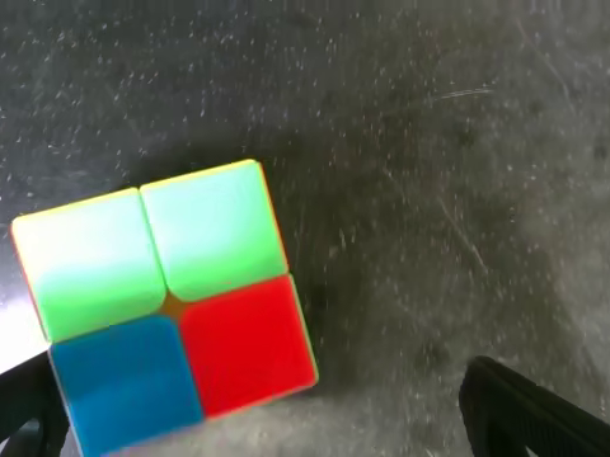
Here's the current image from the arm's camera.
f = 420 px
Do I correct left or right to get aligned with the colourful cube located at (164, 305)? left
